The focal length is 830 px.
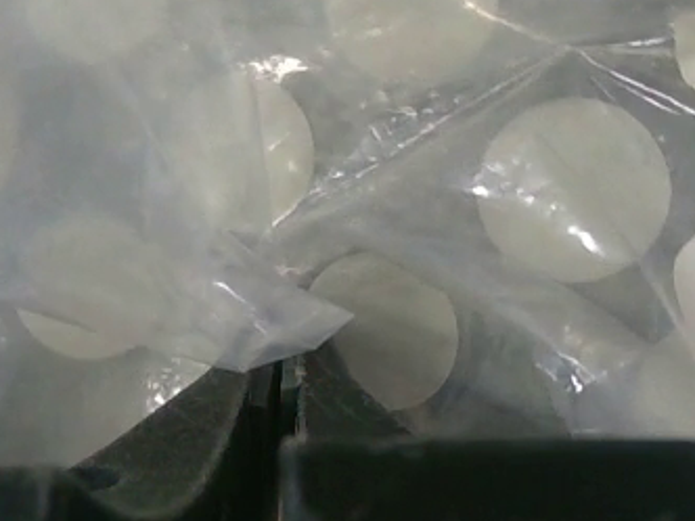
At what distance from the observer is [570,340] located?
131mm

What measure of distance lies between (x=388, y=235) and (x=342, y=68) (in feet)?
0.096

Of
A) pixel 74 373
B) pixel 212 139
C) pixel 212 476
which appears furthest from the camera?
pixel 74 373

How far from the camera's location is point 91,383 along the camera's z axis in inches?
6.84

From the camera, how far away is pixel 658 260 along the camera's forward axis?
4.91 inches

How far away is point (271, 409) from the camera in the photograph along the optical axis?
9.8 centimetres

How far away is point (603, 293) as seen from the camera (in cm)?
12.9

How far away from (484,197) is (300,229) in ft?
0.107

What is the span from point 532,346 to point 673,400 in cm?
2.2

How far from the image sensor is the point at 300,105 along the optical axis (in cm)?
14.1

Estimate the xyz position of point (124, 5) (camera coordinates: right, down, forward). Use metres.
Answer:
(-0.042, -0.048, 0.150)

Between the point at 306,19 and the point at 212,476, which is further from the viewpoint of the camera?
the point at 306,19

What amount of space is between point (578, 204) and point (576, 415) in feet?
0.111

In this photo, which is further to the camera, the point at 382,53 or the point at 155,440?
the point at 382,53

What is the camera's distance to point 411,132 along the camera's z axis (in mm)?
135

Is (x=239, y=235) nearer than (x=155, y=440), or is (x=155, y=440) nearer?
(x=155, y=440)

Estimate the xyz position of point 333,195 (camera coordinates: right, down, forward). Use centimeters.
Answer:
(-0.2, -1.1, 14.1)

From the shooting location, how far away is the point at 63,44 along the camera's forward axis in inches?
6.13

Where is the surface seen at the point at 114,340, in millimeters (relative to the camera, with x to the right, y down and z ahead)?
(-48, 16, 167)

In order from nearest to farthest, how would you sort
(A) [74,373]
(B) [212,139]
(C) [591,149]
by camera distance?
1. (C) [591,149]
2. (B) [212,139]
3. (A) [74,373]

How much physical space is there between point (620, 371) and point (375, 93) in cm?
5.9

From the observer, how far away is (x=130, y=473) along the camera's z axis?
75 mm

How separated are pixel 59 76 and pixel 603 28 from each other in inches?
3.98
